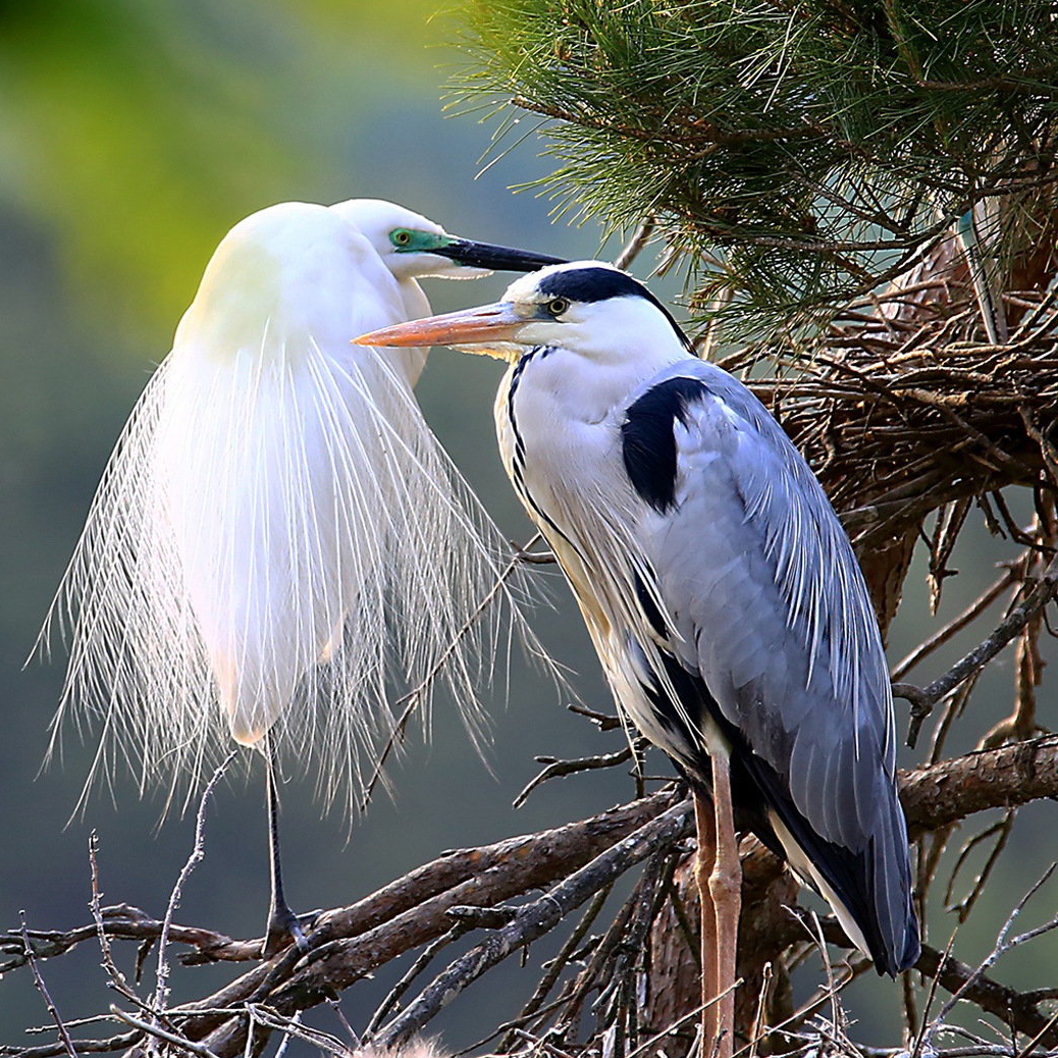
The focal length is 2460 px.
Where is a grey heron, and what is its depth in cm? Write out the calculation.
Location: (708, 599)
Edges: (549, 269), (886, 972)
Apparent size = sqrt((886 - 549)^2 + (972 - 269)^2) = 780 px
True size: about 57.0 cm
Depth = focal length * true size / apparent size = 2460 * 57.0 / 780 = 179.8 cm
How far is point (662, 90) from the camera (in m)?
1.680
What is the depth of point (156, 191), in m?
2.573
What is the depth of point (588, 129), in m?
1.722
